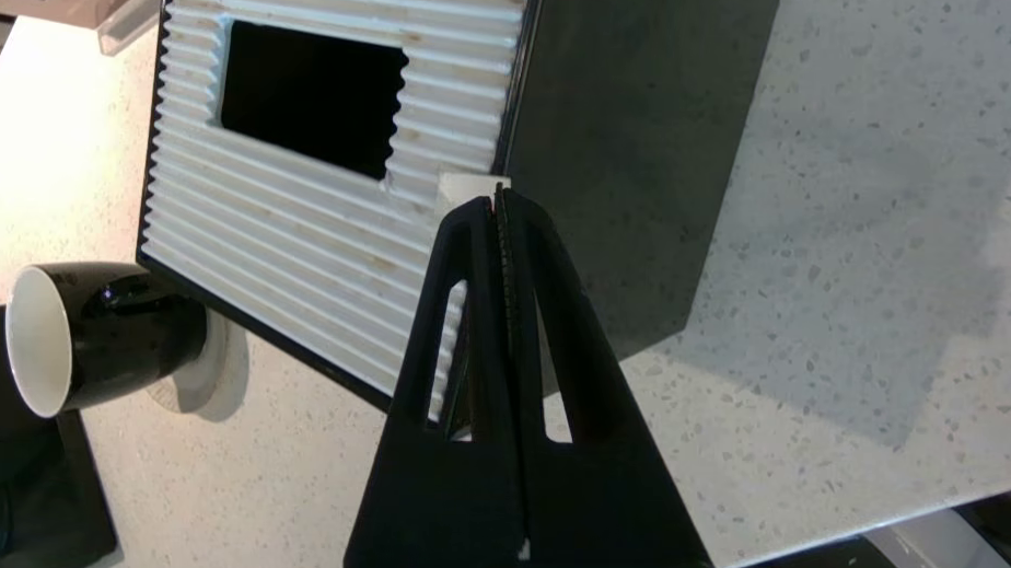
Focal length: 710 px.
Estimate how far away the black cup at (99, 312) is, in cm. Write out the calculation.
Actual size ≈ 8.2 cm
Opposite edges: (85, 263), (123, 394)
Apparent size = √((123 − 85)² + (394 − 263)²) = 136 px
Distance from the camera = focal length × actual size / apparent size = 710 × 8.2 / 136 = 42.8 cm
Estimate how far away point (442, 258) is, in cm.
11.0
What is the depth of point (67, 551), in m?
0.62
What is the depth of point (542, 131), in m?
0.15
